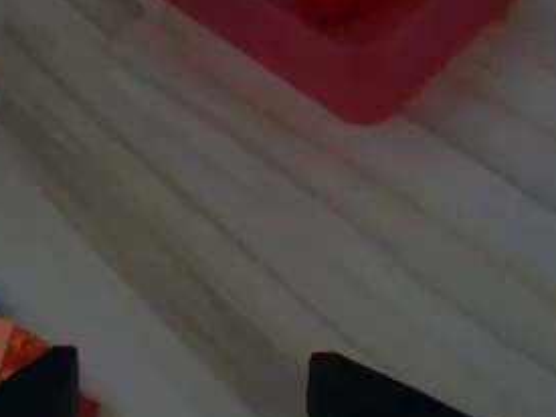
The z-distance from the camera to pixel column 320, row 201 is 12 in.
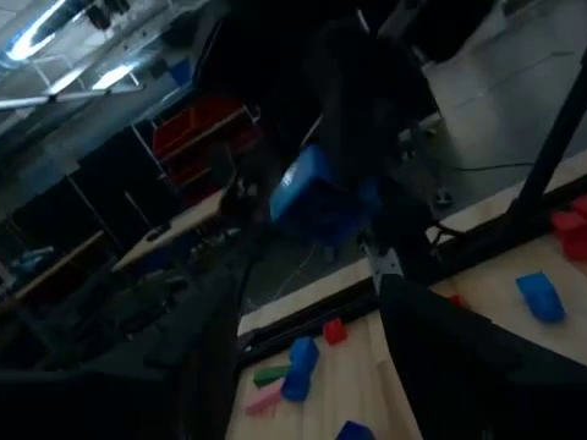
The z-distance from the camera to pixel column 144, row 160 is 166 in.
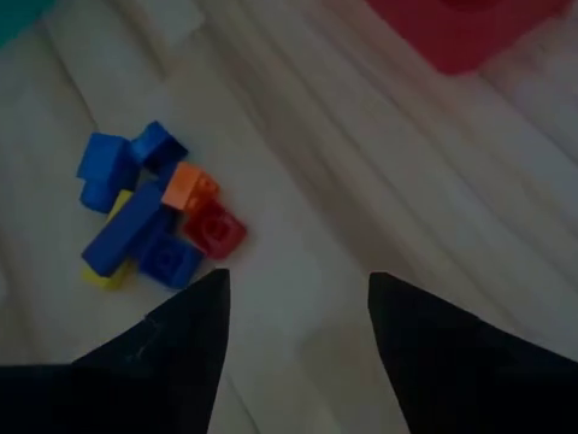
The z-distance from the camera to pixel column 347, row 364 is 10 in.
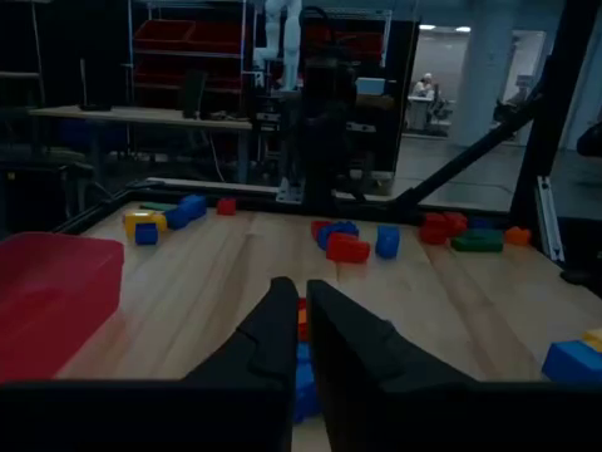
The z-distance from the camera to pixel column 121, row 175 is 139 in.
